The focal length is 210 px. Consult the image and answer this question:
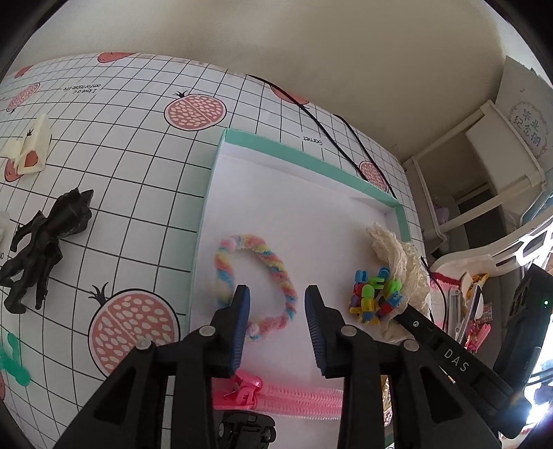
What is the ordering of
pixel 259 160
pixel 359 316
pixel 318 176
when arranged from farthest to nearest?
pixel 318 176
pixel 259 160
pixel 359 316

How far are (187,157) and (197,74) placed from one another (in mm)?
152

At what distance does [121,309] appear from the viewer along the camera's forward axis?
10.3 centimetres

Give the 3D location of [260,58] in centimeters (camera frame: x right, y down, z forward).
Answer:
(-2.8, -31.1, 27.0)

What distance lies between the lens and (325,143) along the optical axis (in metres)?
0.255

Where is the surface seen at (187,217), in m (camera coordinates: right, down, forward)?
(-0.064, -0.015, 0.144)

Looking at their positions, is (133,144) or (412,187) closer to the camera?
(133,144)

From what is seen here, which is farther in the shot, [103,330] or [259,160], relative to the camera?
[259,160]

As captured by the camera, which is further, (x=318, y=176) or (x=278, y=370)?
(x=318, y=176)

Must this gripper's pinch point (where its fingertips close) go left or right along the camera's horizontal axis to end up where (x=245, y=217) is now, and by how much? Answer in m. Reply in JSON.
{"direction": "left", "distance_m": 0.023}

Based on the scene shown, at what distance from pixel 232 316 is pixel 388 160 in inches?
15.23

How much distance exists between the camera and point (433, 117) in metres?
0.313

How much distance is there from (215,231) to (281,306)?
2.83 inches

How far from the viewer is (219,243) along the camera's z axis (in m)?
0.145

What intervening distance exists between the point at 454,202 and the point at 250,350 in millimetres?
753

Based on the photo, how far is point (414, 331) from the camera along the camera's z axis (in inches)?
5.27

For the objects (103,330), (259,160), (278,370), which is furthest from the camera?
(259,160)

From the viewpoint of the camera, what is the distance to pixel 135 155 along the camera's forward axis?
13.8 cm

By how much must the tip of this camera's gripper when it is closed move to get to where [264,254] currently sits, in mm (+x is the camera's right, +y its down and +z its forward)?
(-8, -23, 23)

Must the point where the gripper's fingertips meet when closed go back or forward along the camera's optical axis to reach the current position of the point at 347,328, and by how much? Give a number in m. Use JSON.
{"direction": "back", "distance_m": 0.052}

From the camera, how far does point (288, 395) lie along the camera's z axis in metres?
0.106

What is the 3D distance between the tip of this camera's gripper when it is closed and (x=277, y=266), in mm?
27

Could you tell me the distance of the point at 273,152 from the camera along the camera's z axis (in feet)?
0.578

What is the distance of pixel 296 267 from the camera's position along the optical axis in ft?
0.548

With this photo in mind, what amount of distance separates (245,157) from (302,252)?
96 mm

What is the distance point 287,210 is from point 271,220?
0.019m

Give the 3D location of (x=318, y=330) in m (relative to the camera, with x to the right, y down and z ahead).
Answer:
(0.018, 0.040, 0.084)
